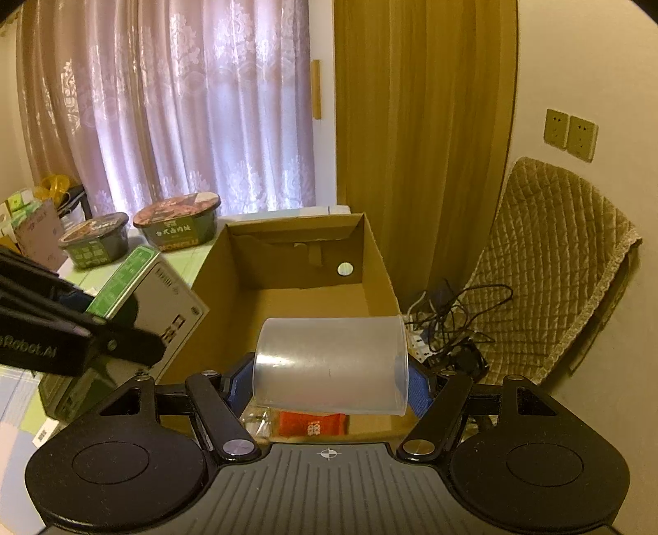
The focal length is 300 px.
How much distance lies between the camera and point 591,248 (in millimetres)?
432

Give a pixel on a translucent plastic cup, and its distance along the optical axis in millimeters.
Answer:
(331, 366), 123 millimeters

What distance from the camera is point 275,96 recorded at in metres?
1.29

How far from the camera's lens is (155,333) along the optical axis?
0.15 meters

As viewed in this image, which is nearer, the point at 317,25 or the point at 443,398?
the point at 443,398

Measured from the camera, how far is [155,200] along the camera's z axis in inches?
57.60

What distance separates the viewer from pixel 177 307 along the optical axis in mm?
165

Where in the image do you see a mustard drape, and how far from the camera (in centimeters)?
(420, 123), 67.4 centimeters

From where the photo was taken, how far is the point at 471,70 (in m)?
0.58

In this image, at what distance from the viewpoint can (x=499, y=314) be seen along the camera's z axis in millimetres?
747

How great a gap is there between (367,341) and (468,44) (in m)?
0.83

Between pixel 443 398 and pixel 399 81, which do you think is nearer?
pixel 443 398

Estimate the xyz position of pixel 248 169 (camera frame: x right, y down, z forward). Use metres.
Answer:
(-0.423, -0.615, 1.521)

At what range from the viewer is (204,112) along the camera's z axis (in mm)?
1312

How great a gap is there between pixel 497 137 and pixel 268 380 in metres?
0.90

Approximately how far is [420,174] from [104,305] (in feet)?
2.59

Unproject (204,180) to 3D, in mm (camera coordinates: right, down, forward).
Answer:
(-677, -573, 1525)

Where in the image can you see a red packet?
(312, 423)

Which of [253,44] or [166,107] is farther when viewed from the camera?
[166,107]

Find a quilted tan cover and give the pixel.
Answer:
(551, 263)

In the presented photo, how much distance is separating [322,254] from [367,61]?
0.49m
